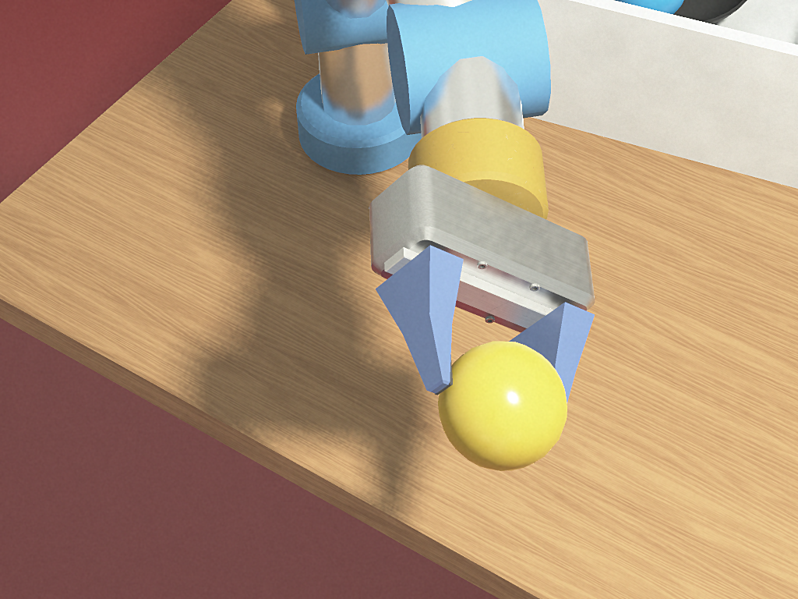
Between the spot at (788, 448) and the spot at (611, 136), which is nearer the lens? The spot at (788, 448)
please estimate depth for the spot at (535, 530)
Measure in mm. About 984 mm
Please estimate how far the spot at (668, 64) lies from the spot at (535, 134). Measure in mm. About 125 mm
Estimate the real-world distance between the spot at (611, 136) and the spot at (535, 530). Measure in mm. About 356 mm
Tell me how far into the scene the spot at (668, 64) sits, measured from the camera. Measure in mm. About 1136 mm
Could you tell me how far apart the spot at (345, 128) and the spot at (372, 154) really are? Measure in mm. About 28 mm
